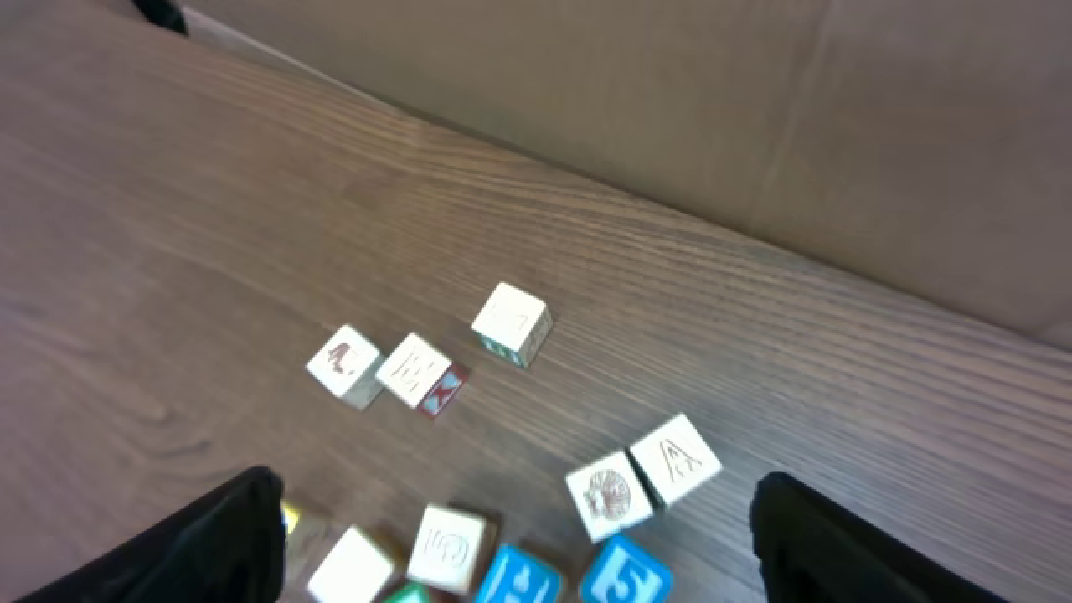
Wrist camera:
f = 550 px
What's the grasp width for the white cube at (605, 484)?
3.0 centimetres.
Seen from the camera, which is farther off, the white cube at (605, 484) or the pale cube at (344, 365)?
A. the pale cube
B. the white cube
A.
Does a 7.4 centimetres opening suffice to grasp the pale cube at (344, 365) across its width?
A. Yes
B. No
A.
